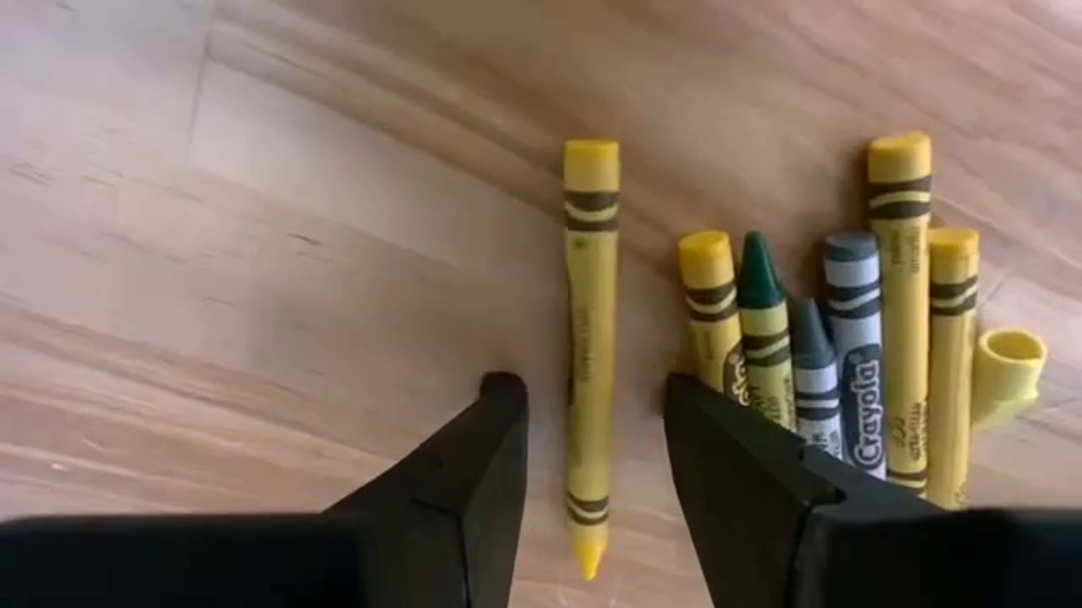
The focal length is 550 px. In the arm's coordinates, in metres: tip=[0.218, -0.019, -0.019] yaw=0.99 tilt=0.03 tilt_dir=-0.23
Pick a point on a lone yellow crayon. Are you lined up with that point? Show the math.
Lone yellow crayon: at (589, 353)
Going straight down, the gripper lands at: (604, 397)
Error right in the image ≈ -0.003 m
Error up in the image ≈ 0.012 m
Image right, in the arm's axes = (cos(yaw), sin(yaw)) = (cos(0.99), sin(0.99)) = (0.549, 0.836)
Image up, in the arm's axes = (-sin(yaw), cos(yaw)) = (-0.836, 0.549)
Move = error right × image right + error up × image up = -0.003 × (0.549, 0.836) + 0.012 × (-0.836, 0.549) = (-0.012, 0.004) m
New position = tip + move = (0.218, -0.019) + (-0.012, 0.004) = (0.206, -0.015) m
Length of the move = √((-0.012)² + 0.004²) = 0.013 m
Lined up (within 0.02 m)? 0.013 < 0.02, so yes
